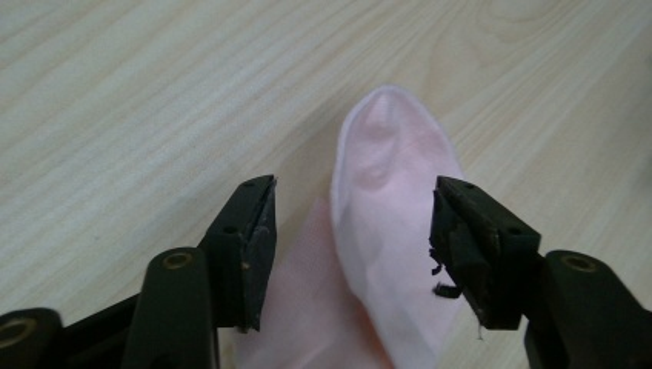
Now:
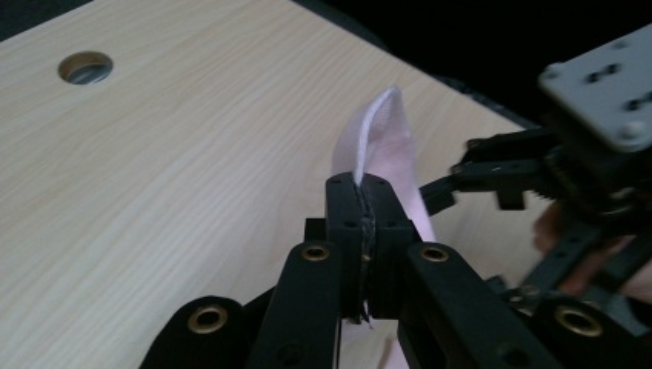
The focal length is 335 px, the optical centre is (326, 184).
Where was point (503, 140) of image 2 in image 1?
moved
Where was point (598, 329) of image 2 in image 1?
on the gripper
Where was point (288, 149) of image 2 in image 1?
out of view
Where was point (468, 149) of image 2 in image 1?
moved
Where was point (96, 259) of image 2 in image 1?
[133, 54]
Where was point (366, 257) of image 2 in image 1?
moved
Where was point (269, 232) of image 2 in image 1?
[405, 81]
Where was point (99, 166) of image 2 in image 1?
out of view
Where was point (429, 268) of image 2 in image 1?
on the gripper
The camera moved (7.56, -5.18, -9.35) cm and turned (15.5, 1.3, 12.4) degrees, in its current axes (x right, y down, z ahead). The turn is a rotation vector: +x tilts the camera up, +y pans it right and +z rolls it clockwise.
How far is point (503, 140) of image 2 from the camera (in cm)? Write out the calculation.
Match in image 1: it moved, so can't triangulate
Depth by eye: about 20.8 cm
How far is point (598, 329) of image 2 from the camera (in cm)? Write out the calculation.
Match in image 1: it moves with the camera, so can't triangulate
Depth by eye: about 5.5 cm
